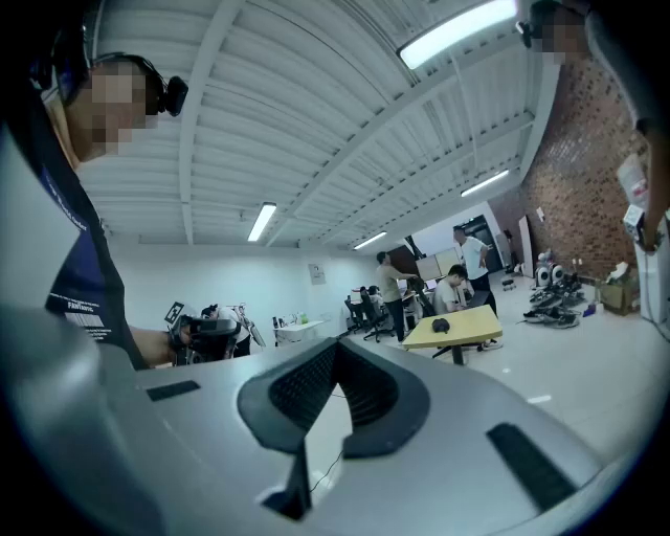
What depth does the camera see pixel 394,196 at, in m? roughly 2.984 m
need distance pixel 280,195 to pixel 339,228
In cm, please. roughly 194.7 cm
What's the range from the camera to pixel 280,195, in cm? roughly 249.4 cm
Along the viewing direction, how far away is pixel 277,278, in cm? roughly 370.6 cm
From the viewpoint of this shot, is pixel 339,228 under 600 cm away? yes
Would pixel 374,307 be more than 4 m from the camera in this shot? no
